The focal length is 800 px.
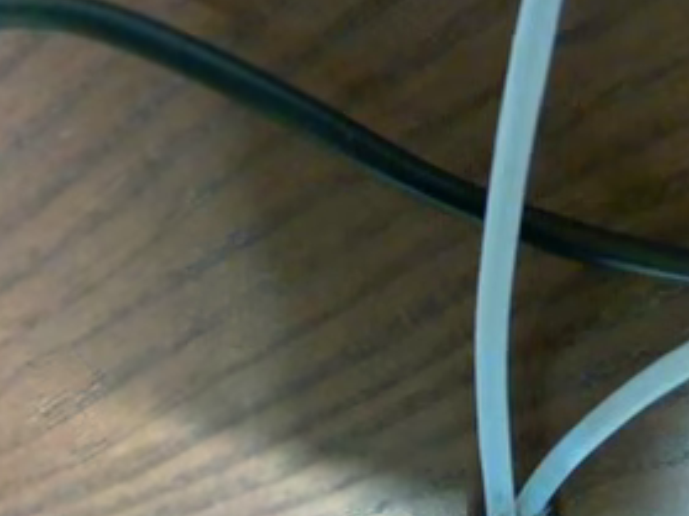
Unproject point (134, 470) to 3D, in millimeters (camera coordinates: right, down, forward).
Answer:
(-26, 27, 107)

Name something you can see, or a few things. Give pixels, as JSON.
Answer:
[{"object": "white cable", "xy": [507, 198]}]

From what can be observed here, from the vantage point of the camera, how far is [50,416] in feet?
0.354

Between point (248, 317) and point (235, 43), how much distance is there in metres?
0.029

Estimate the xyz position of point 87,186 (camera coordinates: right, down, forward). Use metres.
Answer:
(-0.027, -0.007, 0.093)

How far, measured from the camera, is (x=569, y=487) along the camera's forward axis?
0.283 feet

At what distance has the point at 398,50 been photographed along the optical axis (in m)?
0.076

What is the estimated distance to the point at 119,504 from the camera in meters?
0.110

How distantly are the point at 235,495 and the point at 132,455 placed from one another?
0.046 ft

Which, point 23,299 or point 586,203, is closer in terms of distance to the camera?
point 586,203

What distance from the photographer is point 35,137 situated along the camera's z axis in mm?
93

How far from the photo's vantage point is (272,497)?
0.101 m

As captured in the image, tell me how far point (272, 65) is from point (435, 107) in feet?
0.054

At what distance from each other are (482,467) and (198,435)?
0.119 feet

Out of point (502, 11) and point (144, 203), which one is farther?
point (144, 203)

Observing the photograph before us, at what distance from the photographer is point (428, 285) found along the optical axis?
84 mm

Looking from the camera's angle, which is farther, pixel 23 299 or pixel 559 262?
pixel 23 299

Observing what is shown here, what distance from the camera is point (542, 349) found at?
0.082 metres
